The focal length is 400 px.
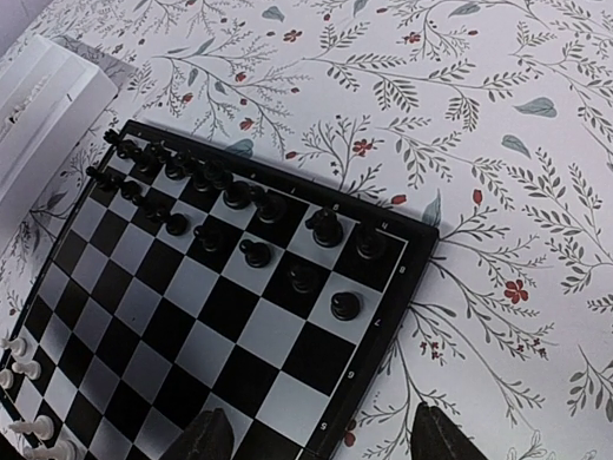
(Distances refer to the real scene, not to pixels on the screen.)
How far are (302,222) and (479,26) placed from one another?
0.726 feet

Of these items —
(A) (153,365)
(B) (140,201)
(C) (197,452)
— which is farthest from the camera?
(B) (140,201)

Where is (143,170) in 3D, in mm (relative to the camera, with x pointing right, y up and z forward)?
(-126, 45, 291)

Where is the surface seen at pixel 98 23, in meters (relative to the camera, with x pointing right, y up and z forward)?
(-0.297, 0.292, 0.467)

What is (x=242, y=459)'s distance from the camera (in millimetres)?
199

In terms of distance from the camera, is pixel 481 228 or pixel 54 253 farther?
pixel 54 253

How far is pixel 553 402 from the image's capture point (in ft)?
0.586

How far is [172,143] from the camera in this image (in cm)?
29.9

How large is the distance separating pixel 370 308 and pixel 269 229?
0.079 m

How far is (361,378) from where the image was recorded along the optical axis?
0.658 feet

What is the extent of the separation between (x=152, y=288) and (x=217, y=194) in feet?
0.255

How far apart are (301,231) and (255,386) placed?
0.309 feet

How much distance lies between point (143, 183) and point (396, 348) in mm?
219

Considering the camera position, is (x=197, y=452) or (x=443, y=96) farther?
(x=443, y=96)

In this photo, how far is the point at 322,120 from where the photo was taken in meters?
0.287

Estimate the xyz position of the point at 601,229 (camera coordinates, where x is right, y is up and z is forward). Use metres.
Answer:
(0.182, 0.000, 0.202)

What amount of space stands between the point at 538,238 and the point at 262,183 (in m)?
0.178

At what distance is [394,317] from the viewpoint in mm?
207

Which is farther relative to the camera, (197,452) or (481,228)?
(481,228)

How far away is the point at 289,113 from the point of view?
0.298m

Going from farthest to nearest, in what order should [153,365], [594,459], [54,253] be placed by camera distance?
[54,253] → [153,365] → [594,459]

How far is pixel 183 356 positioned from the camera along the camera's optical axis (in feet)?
0.758

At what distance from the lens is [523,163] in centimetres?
23.2
